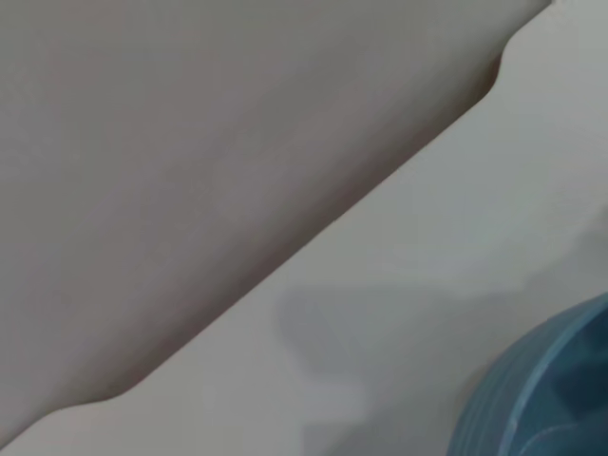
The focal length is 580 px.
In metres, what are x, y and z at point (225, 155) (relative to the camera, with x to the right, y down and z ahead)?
(-0.040, -0.041, 0.319)

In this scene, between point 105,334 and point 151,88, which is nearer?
point 151,88

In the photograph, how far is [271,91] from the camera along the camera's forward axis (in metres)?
0.31

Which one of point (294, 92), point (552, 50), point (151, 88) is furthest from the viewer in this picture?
point (552, 50)

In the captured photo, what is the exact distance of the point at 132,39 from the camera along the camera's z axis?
239 mm

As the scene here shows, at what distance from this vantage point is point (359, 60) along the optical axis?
0.34 meters

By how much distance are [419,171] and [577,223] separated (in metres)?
0.10

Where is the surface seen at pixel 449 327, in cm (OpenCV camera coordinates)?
(8.6, 5.5, 32.9)

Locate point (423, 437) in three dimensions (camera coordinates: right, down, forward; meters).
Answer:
(0.065, 0.108, 0.304)

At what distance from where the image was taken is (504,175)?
1.213ft

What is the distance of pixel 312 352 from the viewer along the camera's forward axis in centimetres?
33.9

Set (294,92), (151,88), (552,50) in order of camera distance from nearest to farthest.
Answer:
(151,88), (294,92), (552,50)

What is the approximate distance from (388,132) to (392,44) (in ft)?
0.24

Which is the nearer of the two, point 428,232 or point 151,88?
point 151,88

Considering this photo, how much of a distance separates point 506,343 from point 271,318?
13.6 cm

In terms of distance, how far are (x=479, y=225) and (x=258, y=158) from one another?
141 millimetres

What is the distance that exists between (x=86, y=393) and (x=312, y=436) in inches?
6.13

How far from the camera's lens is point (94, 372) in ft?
1.21

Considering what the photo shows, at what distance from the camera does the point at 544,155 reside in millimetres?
370

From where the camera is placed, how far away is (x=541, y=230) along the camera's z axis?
0.35 meters

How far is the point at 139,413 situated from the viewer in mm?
344

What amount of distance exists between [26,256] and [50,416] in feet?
0.43
